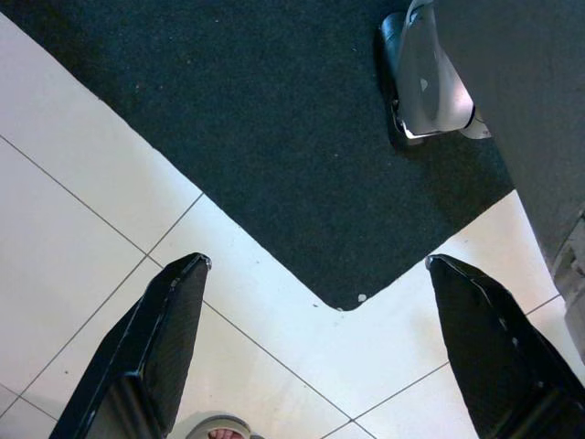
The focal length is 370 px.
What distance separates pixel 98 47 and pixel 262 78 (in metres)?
0.266

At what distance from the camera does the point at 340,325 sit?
0.766m

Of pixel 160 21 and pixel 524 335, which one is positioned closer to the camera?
pixel 524 335

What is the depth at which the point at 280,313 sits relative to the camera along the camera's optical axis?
30.06 inches

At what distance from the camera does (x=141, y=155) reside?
2.100ft

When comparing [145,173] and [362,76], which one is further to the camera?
[145,173]

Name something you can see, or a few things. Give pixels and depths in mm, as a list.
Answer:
- white tile floor (81, 210): 698 mm

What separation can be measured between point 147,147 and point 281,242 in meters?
0.292

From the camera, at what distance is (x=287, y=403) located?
884 millimetres

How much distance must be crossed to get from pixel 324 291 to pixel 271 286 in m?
0.107

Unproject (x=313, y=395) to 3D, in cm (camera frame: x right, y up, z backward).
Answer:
(3.9, -43.2, -86.7)

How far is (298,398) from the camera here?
2.864ft

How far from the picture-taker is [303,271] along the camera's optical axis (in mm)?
712

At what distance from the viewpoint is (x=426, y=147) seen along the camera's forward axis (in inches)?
23.40

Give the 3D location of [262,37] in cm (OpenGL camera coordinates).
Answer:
(-5.2, 26.5, -54.5)

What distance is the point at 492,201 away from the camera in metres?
0.625

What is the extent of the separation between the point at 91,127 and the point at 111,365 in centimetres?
67.2

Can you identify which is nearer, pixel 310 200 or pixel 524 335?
pixel 524 335
